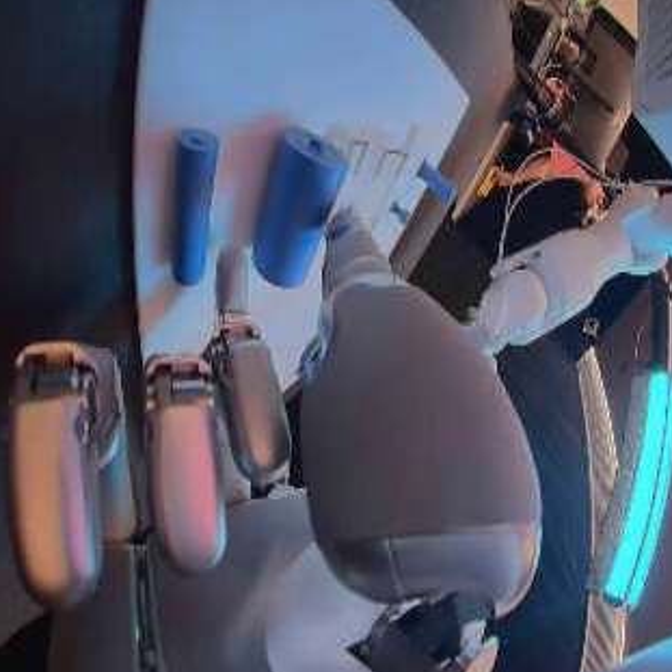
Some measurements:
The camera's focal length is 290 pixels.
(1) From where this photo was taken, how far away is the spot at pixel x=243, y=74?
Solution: 8.5 cm
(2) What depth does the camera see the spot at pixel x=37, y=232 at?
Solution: 5.6 cm
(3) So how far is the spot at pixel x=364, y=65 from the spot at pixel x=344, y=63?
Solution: 1.8 cm
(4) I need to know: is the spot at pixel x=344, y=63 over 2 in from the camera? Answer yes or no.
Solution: Yes
